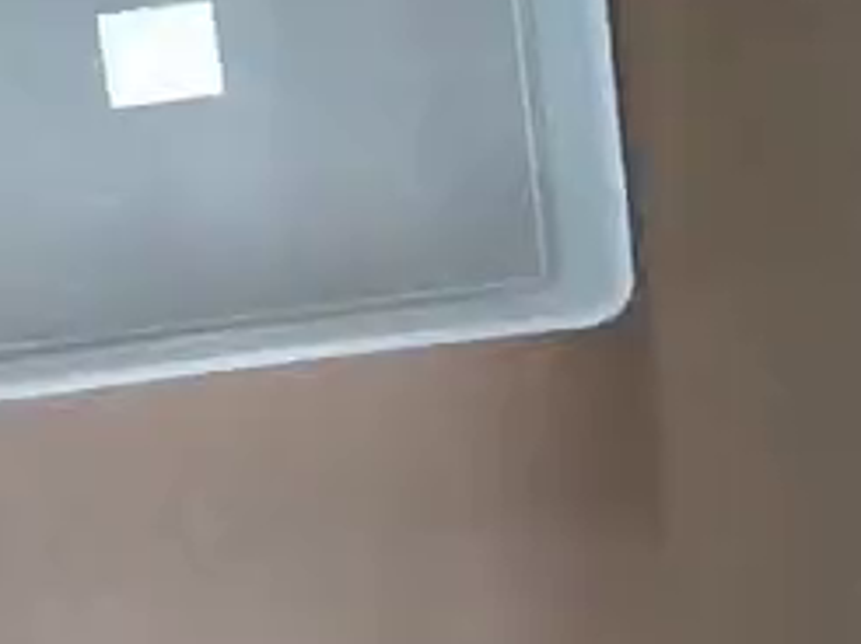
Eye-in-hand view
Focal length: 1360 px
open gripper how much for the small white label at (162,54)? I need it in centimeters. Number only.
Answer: 4.7
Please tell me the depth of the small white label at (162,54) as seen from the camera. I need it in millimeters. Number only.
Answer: 534
